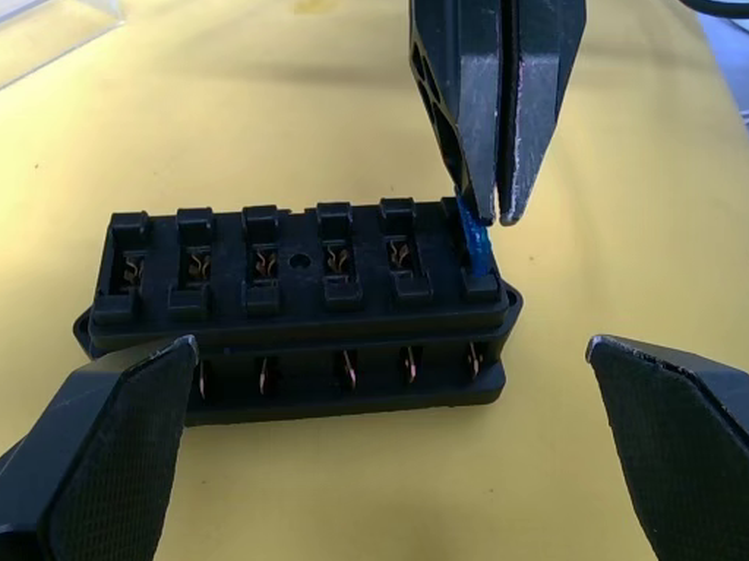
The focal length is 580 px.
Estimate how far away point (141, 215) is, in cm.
13.5
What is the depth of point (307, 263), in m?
0.135
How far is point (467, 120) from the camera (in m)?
0.107
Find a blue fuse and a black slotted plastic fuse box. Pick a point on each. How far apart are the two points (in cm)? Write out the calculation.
Blue fuse: pixel (476, 233), depth ≈ 12.7 cm
Black slotted plastic fuse box: pixel (335, 308), depth ≈ 12.4 cm
Gap in the image plane ≈ 3.5 cm
Depth gap = 12.7 - 12.4 = 0.3 cm
Straight-line distance = √(gap in the image plane² + depth gap²) = √(3.5² + 0.3²) = 3.5 cm
